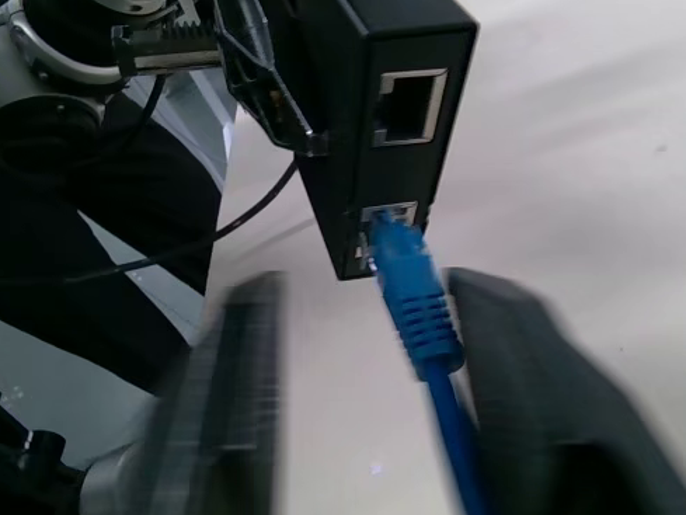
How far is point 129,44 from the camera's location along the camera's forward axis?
0.161m

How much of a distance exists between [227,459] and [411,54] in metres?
0.066

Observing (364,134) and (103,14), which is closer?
(364,134)

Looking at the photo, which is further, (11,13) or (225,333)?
(11,13)

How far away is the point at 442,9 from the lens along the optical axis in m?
0.091

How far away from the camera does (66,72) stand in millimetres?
258

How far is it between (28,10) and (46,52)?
1.9cm

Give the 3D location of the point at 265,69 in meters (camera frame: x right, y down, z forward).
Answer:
(-0.016, -0.039, 0.113)

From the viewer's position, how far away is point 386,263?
0.096m

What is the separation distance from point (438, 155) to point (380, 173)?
0.036 feet

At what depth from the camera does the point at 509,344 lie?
0.074 meters

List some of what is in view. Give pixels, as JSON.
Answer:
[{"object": "blue Ethernet cable", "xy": [417, 308]}]

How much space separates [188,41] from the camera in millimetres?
161

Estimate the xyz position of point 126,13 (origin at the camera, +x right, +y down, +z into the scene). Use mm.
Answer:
(-96, -109, 241)

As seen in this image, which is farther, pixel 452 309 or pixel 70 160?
pixel 70 160

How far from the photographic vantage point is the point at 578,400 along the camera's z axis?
0.218ft

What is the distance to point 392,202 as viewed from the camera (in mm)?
110

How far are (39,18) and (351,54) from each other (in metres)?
0.219
